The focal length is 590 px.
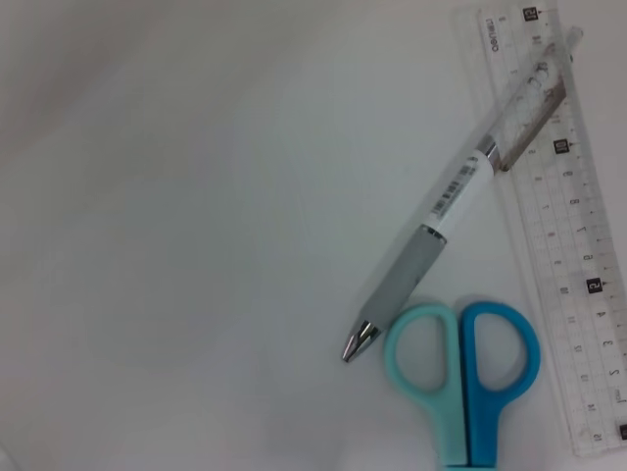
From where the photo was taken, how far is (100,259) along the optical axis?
23.0 centimetres

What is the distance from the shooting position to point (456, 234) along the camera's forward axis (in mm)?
221

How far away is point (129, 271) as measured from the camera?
0.748ft

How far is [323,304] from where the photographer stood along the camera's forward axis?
220mm

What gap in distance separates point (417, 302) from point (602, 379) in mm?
68

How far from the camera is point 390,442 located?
209 mm

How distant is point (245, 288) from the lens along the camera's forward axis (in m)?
0.22

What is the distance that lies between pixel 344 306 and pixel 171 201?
79mm

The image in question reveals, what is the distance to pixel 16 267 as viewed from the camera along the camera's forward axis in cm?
23.2

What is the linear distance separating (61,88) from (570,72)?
20.2 centimetres

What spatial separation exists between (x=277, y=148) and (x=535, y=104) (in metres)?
0.10

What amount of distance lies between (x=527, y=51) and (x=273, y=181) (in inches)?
4.34

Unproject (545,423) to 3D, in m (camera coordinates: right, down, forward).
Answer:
(0.078, 0.064, 0.207)

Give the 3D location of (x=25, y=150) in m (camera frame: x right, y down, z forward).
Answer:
(-0.118, -0.035, 0.241)

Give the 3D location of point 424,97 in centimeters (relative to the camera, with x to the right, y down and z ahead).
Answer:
(4.1, -5.4, 23.2)

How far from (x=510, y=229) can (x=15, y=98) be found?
20.4 centimetres

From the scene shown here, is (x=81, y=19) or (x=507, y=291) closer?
(x=507, y=291)

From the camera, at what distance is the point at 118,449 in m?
0.22

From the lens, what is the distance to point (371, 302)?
213mm
